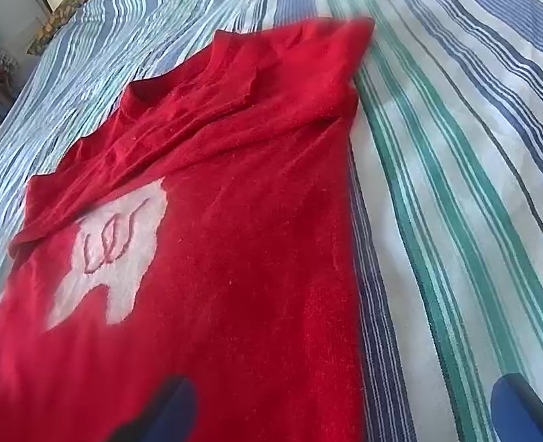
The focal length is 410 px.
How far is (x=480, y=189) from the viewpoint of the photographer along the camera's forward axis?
0.593 feet

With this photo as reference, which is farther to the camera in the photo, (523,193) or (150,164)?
(150,164)

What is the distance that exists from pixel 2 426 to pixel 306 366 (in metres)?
0.24

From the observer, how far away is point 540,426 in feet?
0.22

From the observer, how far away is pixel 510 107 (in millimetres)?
207

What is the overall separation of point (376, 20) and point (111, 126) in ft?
1.05

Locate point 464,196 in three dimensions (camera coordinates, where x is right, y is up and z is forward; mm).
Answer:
(92, 13, 183)

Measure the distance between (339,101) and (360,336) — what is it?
163 millimetres

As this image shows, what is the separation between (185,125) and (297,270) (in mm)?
202

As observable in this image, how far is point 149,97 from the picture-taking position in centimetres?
46.0

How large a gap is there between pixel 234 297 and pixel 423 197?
10.5 centimetres

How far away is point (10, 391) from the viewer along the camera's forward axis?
24.7 centimetres

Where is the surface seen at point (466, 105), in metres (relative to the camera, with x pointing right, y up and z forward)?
(0.116, 0.074, 0.225)

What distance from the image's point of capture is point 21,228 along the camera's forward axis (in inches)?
17.01

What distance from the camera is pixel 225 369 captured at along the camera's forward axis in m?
0.17

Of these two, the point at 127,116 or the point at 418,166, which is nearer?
the point at 418,166

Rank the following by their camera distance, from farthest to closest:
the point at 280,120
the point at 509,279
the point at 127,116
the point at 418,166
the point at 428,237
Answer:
the point at 127,116, the point at 280,120, the point at 418,166, the point at 428,237, the point at 509,279

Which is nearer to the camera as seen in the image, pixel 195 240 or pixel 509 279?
pixel 509 279

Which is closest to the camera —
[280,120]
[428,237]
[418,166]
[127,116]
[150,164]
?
[428,237]

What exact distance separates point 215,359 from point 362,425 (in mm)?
75

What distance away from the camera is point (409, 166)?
0.21 metres

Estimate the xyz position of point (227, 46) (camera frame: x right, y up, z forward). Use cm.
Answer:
(-5.3, 18.8, 41.8)

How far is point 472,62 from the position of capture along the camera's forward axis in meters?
0.25
